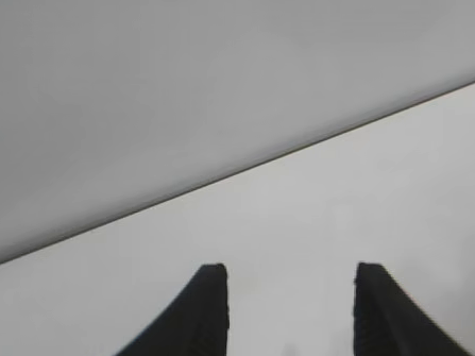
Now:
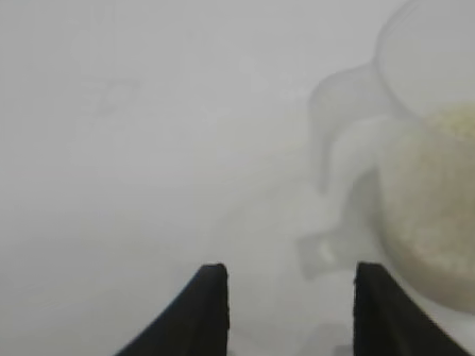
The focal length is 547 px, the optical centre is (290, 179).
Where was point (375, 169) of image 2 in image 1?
out of view
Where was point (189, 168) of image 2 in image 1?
out of view
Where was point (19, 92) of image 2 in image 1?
out of view
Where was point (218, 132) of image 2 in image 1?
out of view
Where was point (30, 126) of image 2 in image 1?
out of view
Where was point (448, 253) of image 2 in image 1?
out of view
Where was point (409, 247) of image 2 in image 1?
out of view
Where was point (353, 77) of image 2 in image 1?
out of view
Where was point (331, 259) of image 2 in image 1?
out of view
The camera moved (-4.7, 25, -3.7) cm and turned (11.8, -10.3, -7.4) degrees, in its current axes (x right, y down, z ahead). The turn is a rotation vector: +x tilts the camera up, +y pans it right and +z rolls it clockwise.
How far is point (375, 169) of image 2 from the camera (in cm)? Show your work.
Same point in image 1: out of view, so can't triangulate
Estimated depth ≈ 21.0 cm
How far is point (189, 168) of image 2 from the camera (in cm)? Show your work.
Same point in image 1: out of view, so can't triangulate
Estimated depth ≈ 22.3 cm
